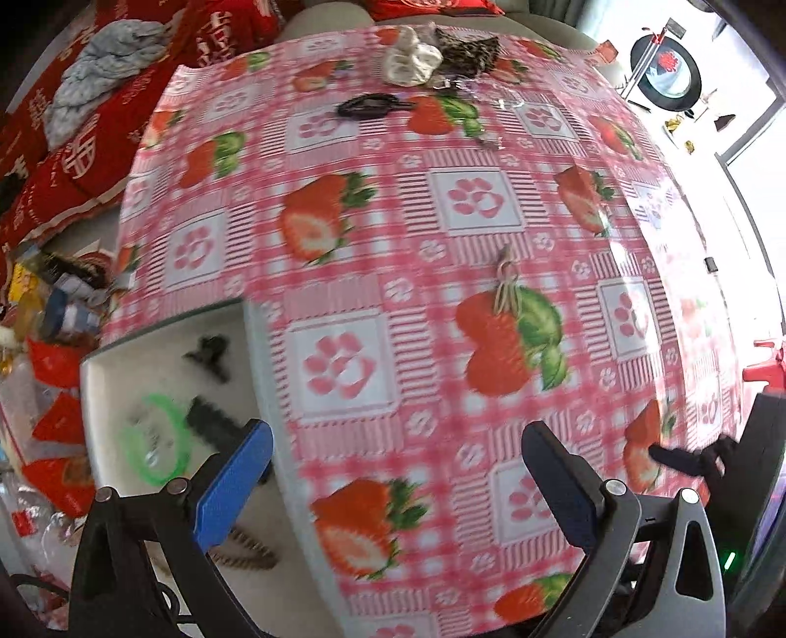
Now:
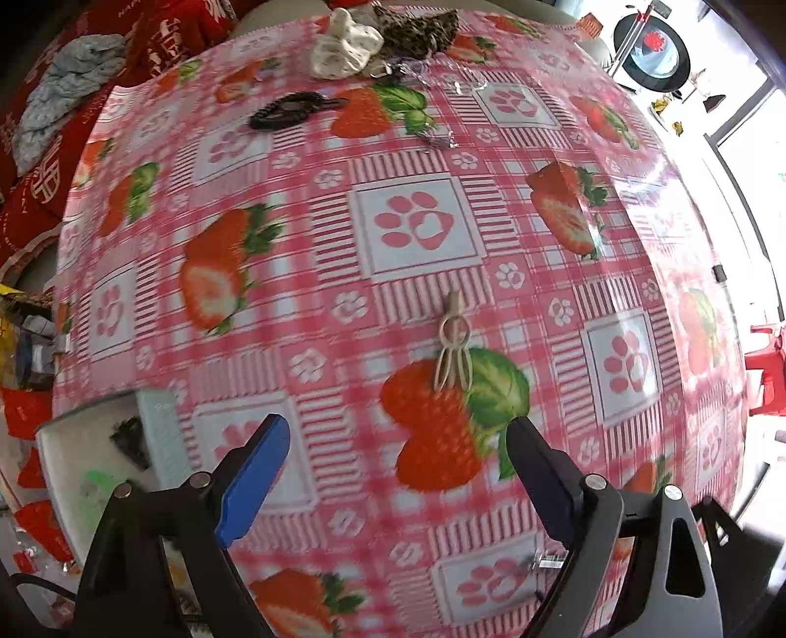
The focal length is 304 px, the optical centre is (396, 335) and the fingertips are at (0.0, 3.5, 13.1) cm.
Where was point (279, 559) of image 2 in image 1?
[352, 468]
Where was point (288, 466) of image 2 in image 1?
[376, 371]
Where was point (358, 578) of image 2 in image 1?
[426, 483]
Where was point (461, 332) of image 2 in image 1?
[512, 274]
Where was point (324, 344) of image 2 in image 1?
[412, 275]
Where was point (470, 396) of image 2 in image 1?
[520, 321]
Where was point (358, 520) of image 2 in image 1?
[433, 420]
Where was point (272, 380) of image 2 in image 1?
[368, 299]
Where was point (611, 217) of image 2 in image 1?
[617, 209]
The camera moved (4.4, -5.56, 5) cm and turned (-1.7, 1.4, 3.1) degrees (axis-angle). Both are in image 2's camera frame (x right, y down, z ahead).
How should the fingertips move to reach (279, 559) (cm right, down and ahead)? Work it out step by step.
In image 1: (352, 468)
Lens distortion: too large to triangulate
Depth by eye ≈ 14.2 cm
Right of the camera ≈ -7.4 cm
Down from the camera ≈ 14.1 cm
Offset = (right, down, depth) - fingertips = (-7.4, 14.1, 14.2) - (0.0, 3.5, 13.1) = (-7.4, 10.6, 1.1) cm
Between the fingers? no
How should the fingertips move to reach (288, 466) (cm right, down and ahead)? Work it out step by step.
In image 1: (376, 371)
Lens distortion: too large to triangulate
Depth by eye ≈ 15.3 cm
Right of the camera ≈ -6.1 cm
Down from the camera ≈ 7.5 cm
Offset = (right, down, depth) - fingertips = (-6.1, 7.5, 15.3) - (0.0, 3.5, 13.1) = (-6.1, 4.0, 2.2) cm
Between the fingers? no
